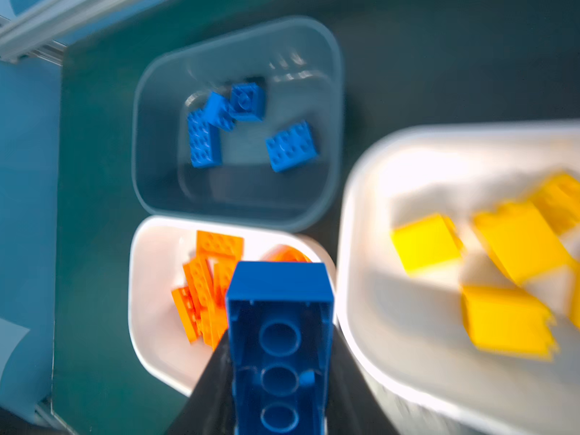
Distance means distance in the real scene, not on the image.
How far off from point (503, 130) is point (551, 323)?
141 mm

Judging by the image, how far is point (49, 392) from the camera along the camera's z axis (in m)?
0.527

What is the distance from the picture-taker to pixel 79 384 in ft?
1.497

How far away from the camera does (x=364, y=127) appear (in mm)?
232

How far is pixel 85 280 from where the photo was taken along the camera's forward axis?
0.439 m

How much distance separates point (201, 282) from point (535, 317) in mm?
300

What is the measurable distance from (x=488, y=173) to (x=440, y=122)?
0.051 meters

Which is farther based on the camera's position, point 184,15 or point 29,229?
point 29,229

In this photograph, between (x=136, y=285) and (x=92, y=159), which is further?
(x=92, y=159)

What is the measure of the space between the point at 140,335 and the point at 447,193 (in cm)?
35.4

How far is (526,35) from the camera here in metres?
0.186

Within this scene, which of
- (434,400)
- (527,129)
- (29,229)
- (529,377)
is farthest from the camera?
(29,229)

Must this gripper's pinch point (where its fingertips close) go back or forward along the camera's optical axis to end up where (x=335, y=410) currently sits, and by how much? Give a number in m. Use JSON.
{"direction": "back", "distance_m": 0.038}

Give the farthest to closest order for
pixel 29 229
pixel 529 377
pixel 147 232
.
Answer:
pixel 29 229, pixel 147 232, pixel 529 377

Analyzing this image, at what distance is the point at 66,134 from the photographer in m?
0.450

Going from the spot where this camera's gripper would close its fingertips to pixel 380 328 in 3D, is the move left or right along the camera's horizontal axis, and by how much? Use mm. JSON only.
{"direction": "right", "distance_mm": 84}

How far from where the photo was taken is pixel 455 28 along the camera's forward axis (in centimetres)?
20.2

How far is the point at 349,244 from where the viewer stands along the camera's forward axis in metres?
0.181

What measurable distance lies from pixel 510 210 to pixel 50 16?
577 millimetres

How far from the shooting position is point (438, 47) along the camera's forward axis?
207 mm

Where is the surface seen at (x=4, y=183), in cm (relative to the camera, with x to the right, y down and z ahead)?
(-53.5, -5.8, 41.4)

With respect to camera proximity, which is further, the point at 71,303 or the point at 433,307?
the point at 71,303

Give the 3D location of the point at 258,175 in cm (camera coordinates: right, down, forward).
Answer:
(-3.7, -4.7, 27.7)

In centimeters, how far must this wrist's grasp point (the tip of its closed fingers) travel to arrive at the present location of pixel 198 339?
24.5

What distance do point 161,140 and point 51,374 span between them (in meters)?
0.565

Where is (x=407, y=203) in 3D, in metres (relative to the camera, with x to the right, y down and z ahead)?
(0.102, -0.012, 0.221)

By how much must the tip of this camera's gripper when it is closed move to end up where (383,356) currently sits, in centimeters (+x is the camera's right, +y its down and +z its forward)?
(7.5, 5.0, 9.3)
